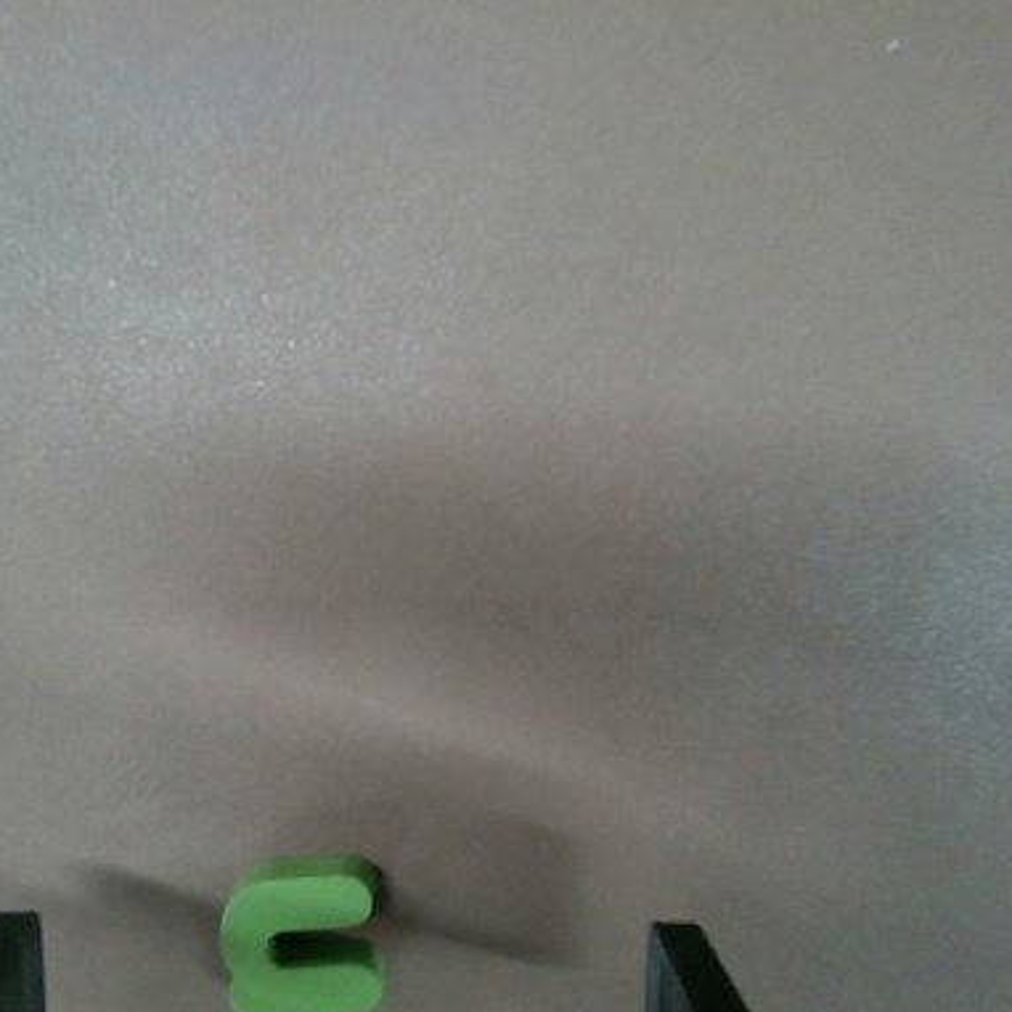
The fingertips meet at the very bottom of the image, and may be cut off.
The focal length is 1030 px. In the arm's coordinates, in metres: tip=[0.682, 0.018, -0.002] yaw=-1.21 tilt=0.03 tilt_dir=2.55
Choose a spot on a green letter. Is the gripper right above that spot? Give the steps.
Green letter: at (303, 936)
Where the gripper would land: (346, 969)
Error right in the image ≈ -0.007 m
Error up in the image ≈ 0.005 m
Image right, in the arm's axes = (cos(yaw), sin(yaw)) = (cos(-1.21), sin(-1.21)) = (0.353, -0.936)
Image up, in the arm's axes = (-sin(yaw), cos(yaw)) = (0.936, 0.353)
Move = error right · image right + error up · image up = -0.007 · (0.353, -0.936) + 0.005 · (0.936, 0.353) = (0.002, 0.008) m
Goal = tip + move = (0.682, 0.018) + (0.002, 0.008) = (0.684, 0.026) m
Distance to move = √(0.002² + 0.008²) = 0.008 m
Lined up (within 0.02 m)? 0.008 < 0.02, so yes
